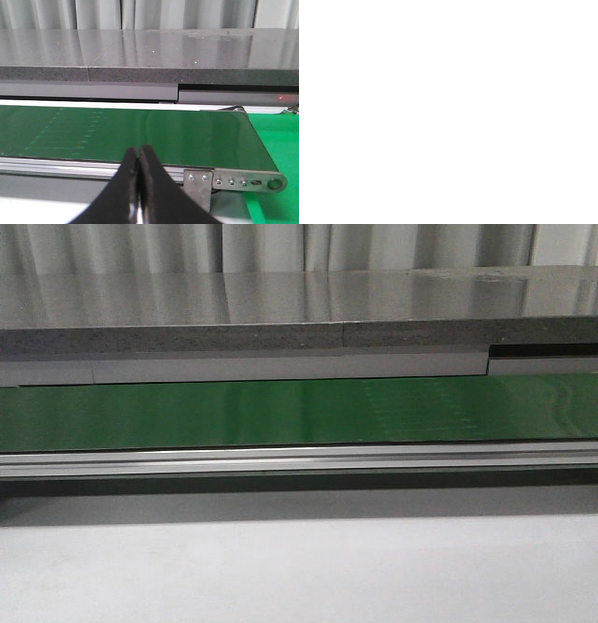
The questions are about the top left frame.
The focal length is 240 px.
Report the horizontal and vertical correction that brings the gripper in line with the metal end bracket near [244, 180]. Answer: right by 12.1 centimeters, down by 11.9 centimeters
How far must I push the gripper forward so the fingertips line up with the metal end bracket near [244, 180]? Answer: 13.4 centimeters
